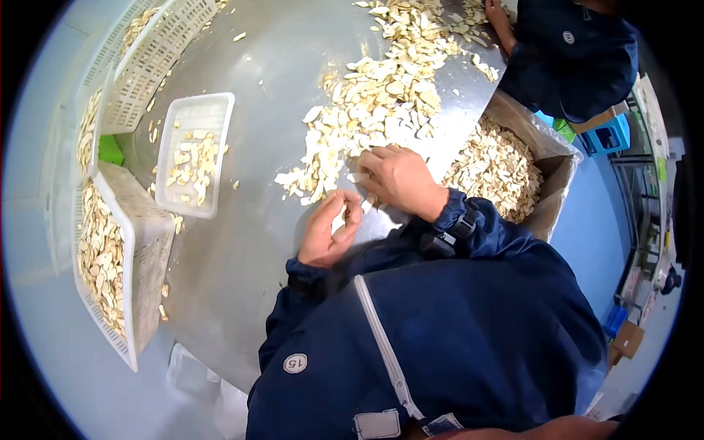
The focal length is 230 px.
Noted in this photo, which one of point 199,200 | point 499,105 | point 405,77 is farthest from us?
point 499,105

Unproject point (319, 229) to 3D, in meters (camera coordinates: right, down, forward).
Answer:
(-0.041, 0.027, 0.352)

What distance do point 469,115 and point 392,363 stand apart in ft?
1.46

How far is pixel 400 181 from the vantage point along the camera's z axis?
31.2cm

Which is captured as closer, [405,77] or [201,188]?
[405,77]

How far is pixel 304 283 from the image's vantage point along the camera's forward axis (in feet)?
1.20

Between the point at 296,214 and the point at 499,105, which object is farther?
the point at 499,105

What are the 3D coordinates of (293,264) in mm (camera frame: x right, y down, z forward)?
(-89, 88, 368)

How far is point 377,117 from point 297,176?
182mm

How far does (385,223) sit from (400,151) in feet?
0.44

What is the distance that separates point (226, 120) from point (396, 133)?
1.084ft

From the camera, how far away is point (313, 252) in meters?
0.37

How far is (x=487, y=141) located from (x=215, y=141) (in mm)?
749

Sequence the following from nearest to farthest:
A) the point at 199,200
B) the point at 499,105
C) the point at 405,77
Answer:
the point at 405,77 → the point at 199,200 → the point at 499,105

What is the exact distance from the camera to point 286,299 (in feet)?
1.19

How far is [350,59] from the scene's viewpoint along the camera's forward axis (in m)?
0.38

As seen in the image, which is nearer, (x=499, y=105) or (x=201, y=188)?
(x=201, y=188)

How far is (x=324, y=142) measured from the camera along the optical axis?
393mm

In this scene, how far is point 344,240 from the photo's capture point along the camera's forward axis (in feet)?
1.16

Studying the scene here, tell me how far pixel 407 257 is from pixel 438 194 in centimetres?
11.8

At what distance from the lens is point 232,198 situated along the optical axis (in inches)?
16.46

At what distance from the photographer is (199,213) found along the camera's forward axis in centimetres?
41.4

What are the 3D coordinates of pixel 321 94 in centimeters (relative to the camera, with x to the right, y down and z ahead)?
(-4.6, -22.9, 39.4)
